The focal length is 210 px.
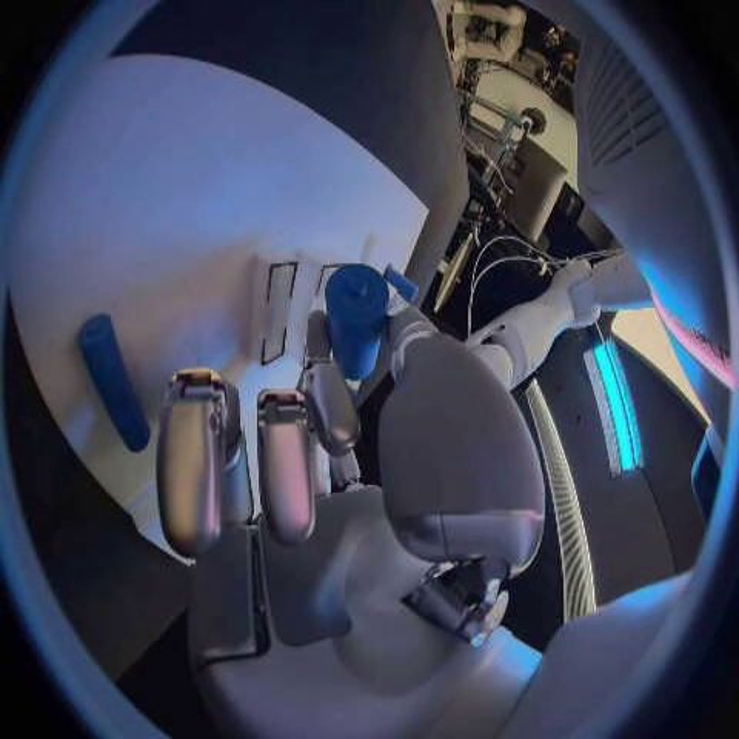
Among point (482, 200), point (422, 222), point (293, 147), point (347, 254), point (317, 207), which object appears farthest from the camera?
point (482, 200)

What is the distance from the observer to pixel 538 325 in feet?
1.043

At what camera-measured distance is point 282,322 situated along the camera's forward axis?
0.119 metres

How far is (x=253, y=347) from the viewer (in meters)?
0.123

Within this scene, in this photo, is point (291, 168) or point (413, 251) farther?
point (413, 251)

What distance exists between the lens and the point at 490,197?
0.533 metres

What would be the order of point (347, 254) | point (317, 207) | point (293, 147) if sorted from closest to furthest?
point (293, 147) → point (317, 207) → point (347, 254)

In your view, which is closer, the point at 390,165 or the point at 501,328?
the point at 390,165

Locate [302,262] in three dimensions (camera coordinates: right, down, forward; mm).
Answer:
(-34, -47, 105)

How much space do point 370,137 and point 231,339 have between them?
13.9cm

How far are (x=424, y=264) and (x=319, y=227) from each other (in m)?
0.362

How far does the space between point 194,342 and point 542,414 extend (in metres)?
3.505

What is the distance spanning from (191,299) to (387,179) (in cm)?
16.4

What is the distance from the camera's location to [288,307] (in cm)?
11.6

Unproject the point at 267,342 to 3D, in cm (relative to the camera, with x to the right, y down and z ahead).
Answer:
(-5.9, -1.3, 11.8)

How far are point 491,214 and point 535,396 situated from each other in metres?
3.075

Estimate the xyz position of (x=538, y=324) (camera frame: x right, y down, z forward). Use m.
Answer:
(0.341, -0.072, 0.319)

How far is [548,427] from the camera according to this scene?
2.128 meters

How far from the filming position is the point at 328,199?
0.370ft

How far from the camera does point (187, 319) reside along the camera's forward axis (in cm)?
7.4

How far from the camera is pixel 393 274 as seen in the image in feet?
0.741

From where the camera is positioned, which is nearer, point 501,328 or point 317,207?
point 317,207

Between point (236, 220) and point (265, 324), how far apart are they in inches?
1.91
